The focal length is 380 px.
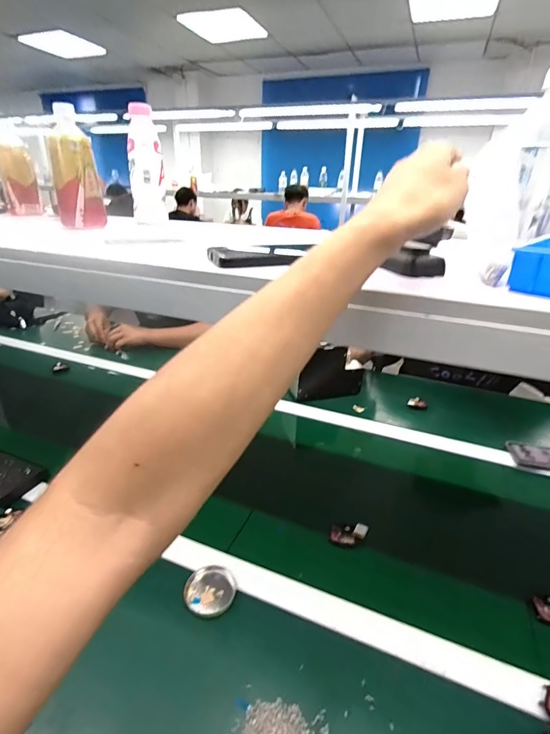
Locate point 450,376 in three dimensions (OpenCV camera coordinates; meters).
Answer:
(0.511, 0.029, 1.107)

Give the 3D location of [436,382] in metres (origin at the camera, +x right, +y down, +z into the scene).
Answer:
(0.442, 0.043, 1.041)

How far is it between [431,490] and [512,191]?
0.867 meters

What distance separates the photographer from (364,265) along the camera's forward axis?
249 mm

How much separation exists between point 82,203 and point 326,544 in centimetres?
67.2

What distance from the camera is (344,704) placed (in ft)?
1.322

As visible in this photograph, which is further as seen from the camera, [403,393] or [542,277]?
[403,393]

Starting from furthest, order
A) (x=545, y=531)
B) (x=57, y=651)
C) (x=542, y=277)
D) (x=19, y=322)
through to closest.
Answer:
(x=19, y=322), (x=545, y=531), (x=542, y=277), (x=57, y=651)

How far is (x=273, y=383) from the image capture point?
230 millimetres

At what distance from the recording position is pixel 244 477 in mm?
977

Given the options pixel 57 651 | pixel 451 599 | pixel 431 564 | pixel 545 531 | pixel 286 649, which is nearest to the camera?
pixel 57 651

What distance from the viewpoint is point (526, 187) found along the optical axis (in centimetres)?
45.2

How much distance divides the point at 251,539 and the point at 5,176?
86.5 cm

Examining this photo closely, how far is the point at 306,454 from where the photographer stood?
3.538ft

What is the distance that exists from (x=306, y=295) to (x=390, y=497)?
1.045 metres

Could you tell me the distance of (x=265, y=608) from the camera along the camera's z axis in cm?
48.9

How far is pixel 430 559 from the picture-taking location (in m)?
1.075

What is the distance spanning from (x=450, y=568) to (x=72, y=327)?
56.25 inches

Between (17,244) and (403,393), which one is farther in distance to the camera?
(403,393)

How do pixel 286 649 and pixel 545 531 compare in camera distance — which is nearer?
pixel 286 649

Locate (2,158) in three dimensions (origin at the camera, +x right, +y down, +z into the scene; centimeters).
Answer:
(-55.6, -42.6, 77.7)

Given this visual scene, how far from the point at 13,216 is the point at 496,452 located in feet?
3.691

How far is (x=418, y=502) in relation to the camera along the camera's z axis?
111.1cm
